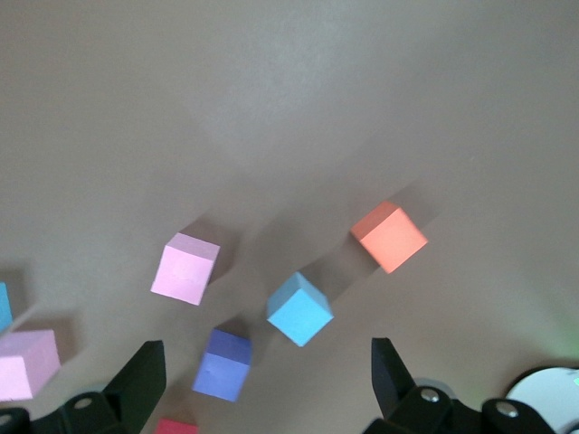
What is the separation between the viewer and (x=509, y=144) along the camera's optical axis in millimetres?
473

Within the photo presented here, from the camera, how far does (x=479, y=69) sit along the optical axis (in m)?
0.449

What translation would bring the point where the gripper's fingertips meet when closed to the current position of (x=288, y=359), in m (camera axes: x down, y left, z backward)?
(0.152, -0.006, -0.361)

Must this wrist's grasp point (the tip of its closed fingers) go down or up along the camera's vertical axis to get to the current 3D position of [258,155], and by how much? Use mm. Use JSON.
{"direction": "up", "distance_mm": 141}

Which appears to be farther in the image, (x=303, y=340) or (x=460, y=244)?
(x=460, y=244)

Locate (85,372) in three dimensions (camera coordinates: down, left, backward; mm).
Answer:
(226, 301, -507)

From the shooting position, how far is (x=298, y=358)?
0.525 m

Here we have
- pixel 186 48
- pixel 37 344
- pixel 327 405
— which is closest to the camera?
pixel 186 48

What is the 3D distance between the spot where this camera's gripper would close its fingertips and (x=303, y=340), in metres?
0.305

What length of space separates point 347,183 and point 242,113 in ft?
0.544

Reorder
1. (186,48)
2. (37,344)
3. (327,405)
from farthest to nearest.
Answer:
1. (327,405)
2. (37,344)
3. (186,48)

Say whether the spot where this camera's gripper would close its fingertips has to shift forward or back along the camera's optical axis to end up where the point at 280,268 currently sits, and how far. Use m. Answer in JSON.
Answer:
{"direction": "forward", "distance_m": 0.328}

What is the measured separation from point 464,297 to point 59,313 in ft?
1.918

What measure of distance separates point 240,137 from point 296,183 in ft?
0.306

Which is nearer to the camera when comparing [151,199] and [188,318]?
[151,199]

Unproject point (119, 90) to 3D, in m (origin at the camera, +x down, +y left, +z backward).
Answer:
(-0.158, 0.212, -0.428)

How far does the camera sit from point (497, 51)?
0.445 meters

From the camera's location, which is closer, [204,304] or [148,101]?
[148,101]

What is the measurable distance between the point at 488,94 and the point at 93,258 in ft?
1.875

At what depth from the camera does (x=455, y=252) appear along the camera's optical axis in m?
0.503

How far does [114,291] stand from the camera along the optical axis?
484mm

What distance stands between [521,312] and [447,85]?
0.360 m

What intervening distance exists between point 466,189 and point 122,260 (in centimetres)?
48.3

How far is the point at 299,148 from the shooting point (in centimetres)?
45.7

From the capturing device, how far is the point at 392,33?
43.3cm

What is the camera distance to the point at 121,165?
448 millimetres

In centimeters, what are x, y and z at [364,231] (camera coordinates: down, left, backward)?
(1.7, -9.2, -44.4)
